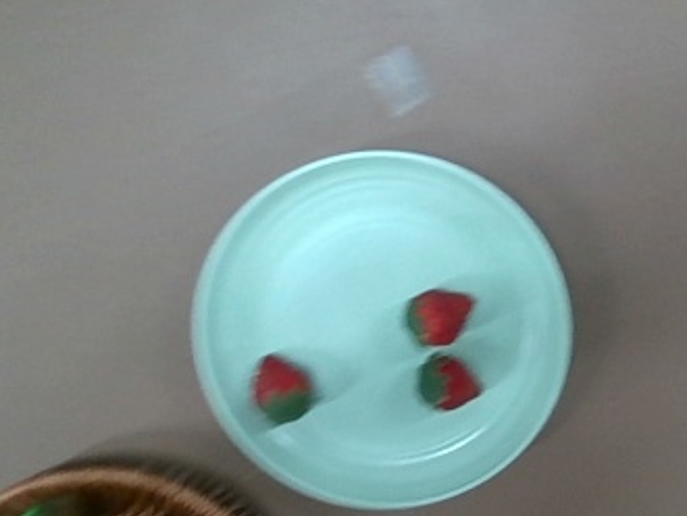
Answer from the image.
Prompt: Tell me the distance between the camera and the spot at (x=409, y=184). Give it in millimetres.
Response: 430 mm.

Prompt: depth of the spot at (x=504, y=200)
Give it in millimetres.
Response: 415 mm.

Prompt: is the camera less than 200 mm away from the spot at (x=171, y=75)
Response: No.

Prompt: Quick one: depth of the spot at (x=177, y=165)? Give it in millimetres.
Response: 452 mm.

